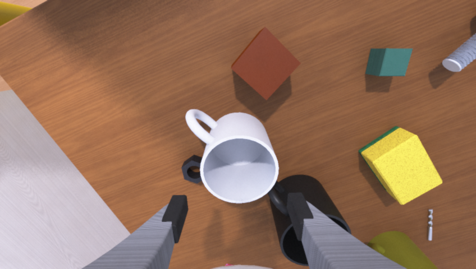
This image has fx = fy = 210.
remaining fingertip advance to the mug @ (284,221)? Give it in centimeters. 7.5 cm
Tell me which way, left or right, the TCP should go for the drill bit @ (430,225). Right
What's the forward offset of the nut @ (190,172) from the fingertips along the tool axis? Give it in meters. 0.134 m
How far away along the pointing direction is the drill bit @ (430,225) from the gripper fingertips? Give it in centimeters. 14.2 cm
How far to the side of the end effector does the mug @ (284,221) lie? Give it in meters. Right: 0.057 m
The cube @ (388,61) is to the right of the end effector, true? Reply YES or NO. YES
